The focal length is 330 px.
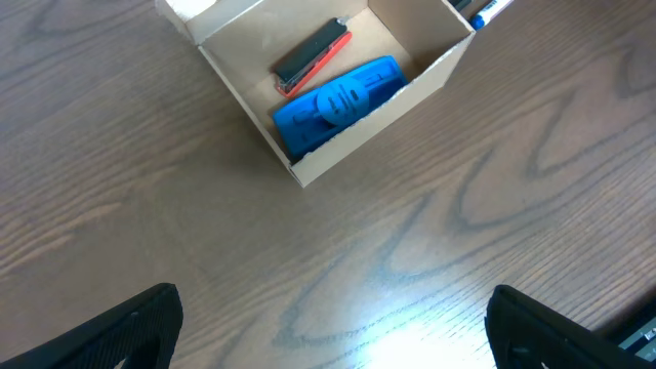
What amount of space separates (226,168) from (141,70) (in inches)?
6.41

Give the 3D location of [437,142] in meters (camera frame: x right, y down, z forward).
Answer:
(0.115, -0.046, 0.358)

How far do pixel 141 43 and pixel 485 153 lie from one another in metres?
0.42

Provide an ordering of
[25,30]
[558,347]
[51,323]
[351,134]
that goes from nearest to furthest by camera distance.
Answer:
[558,347] → [351,134] → [51,323] → [25,30]

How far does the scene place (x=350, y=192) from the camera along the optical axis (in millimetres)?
354

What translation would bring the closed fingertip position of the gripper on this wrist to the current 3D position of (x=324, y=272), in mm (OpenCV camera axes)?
(-5, 55, 245)

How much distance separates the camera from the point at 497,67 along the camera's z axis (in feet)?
1.21

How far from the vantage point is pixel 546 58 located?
0.37 metres

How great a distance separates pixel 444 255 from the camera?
13.28 inches

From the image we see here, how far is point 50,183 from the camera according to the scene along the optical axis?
0.37 meters

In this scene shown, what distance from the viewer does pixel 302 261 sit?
344 mm

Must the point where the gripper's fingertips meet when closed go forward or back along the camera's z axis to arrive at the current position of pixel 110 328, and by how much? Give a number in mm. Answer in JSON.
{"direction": "back", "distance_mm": 28}

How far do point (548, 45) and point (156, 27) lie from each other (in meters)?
0.46

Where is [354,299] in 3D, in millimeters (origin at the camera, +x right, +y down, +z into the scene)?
(24, 115, 334)

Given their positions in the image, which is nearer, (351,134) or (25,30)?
(351,134)

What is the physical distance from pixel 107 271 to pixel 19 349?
0.11 metres

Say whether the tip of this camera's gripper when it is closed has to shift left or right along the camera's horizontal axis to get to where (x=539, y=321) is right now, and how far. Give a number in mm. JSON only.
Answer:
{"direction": "right", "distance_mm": 47}

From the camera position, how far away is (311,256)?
1.129 ft

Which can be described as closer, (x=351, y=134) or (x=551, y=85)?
(x=351, y=134)

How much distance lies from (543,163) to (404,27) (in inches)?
8.11

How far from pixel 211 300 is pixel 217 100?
8.61 inches

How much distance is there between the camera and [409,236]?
343 millimetres

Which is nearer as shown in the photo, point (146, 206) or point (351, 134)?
point (351, 134)

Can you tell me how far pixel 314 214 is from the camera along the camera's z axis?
351mm

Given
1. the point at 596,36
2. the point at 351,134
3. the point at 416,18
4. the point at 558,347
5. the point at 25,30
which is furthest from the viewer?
the point at 25,30

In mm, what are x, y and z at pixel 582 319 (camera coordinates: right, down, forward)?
(246, 131, 321)

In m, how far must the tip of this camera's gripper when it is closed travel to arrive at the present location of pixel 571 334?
0.06
